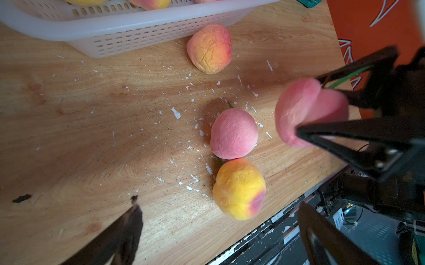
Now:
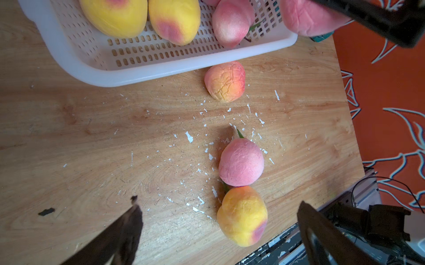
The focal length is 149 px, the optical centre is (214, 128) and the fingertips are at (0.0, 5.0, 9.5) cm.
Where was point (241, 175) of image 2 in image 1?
[233, 145]
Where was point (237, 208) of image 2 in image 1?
[231, 180]
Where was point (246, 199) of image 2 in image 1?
[241, 170]
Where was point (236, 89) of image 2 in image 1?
[220, 54]
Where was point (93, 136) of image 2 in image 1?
[66, 116]
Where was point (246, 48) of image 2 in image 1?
[225, 2]
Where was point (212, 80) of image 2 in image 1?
[194, 46]
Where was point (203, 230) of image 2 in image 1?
[199, 209]
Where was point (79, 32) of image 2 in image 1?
out of view
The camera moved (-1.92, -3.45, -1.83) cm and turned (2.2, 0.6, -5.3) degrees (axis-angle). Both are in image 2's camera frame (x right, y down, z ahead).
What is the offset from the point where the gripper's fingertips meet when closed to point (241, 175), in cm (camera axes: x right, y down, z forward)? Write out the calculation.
In image 1: (233, 145)
Lens distortion: small, but non-square pixels can throw off triangulation
Depth ~ 22.5 cm
Right of the camera ~ 4.1 cm
Down from the camera ~ 6.7 cm
Offset = (right, down, depth) - fingertips = (4.1, 6.7, 22.5) - (0.0, 5.0, 9.5) = (4.1, 1.7, 13.0) cm
Between the fingers? no
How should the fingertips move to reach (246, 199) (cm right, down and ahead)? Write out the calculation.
In image 1: (241, 170)
Lens distortion: small, but non-square pixels can throw off triangulation
Depth ~ 22.5 cm
Right of the camera ~ 4.9 cm
Down from the camera ~ 10.0 cm
Offset = (right, down, depth) - fingertips = (4.9, 10.0, 22.5) - (0.0, 5.0, 9.5) = (4.9, 5.0, 13.0) cm
Between the fingers? no
